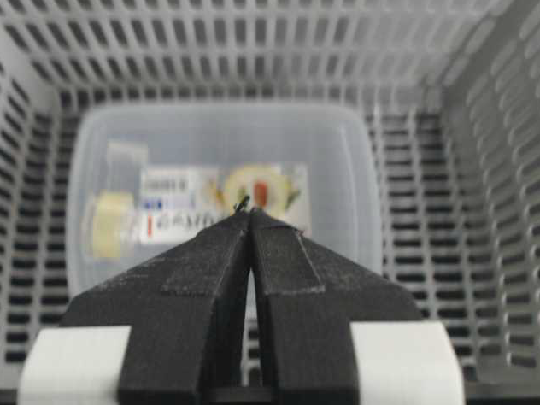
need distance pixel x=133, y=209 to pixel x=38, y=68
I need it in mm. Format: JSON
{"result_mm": 180}
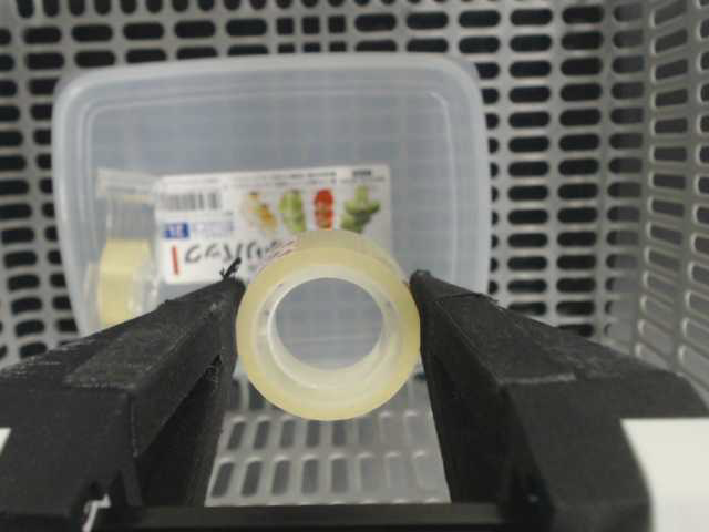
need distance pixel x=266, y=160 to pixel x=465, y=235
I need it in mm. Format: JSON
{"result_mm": 103}
